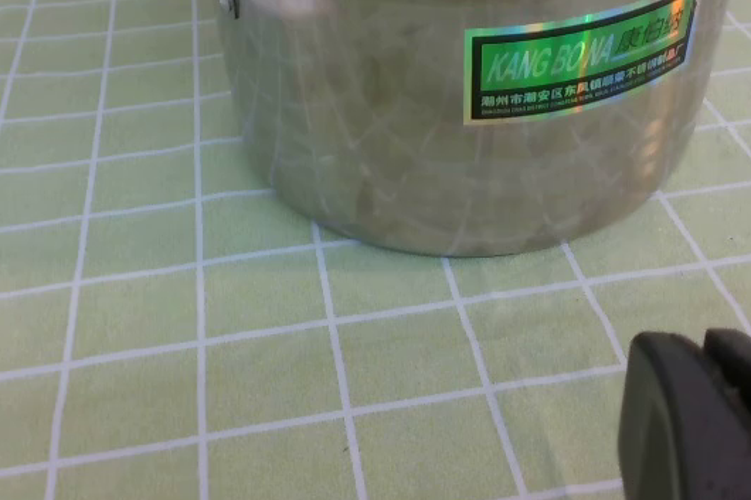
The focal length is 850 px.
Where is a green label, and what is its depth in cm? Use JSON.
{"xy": [577, 48], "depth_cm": 26.3}
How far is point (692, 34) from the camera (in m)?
0.285
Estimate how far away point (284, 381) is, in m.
0.291
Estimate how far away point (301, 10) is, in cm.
26.9
